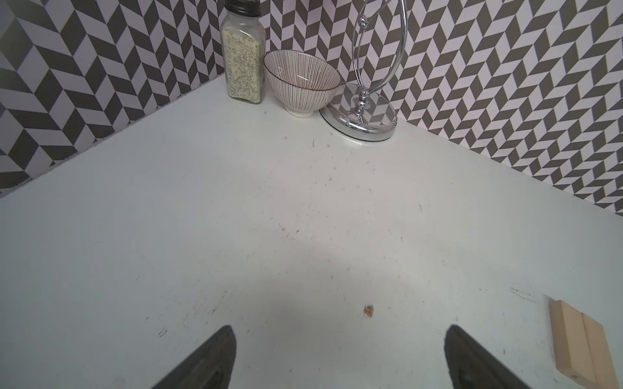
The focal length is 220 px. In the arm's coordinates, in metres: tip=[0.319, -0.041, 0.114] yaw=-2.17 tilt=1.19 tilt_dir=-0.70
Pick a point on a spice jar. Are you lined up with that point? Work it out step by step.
Spice jar: pixel (243, 35)
Going straight down, the gripper lands at: (300, 369)
Error right in the picture ≈ -0.118 m
Error up in the picture ≈ 0.322 m
Picture right, in the arm's axes = (cos(yaw), sin(yaw)) = (cos(-2.17), sin(-2.17)) = (-0.564, -0.826)
Picture up, in the arm's axes = (-sin(yaw), cos(yaw)) = (0.826, -0.564)
Move = error right × picture right + error up × picture up = -0.118 × (-0.564, -0.826) + 0.322 × (0.826, -0.564) = (0.333, -0.084) m
Goal = tip + move = (0.319, -0.041) + (0.333, -0.084) = (0.652, -0.125) m
Length of the move = √(0.333² + (-0.084)²) = 0.343 m
Lined up (within 0.02 m)? 0.343 ≥ 0.02, so no
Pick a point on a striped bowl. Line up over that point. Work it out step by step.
Striped bowl: pixel (303, 80)
Going straight down, the gripper lands at: (300, 369)
Error right in the picture ≈ -0.037 m
Error up in the picture ≈ 0.387 m
Picture right, in the arm's axes = (cos(yaw), sin(yaw)) = (cos(-2.17), sin(-2.17)) = (-0.564, -0.826)
Picture up, in the arm's axes = (-sin(yaw), cos(yaw)) = (0.826, -0.564)
Move = error right × picture right + error up × picture up = -0.037 × (-0.564, -0.826) + 0.387 × (0.826, -0.564) = (0.341, -0.188) m
Goal = tip + move = (0.319, -0.041) + (0.341, -0.188) = (0.660, -0.229) m
Length of the move = √(0.341² + (-0.188)²) = 0.389 m
Lined up before the move (within 0.02 m)? 0.389 ≥ 0.02, so no
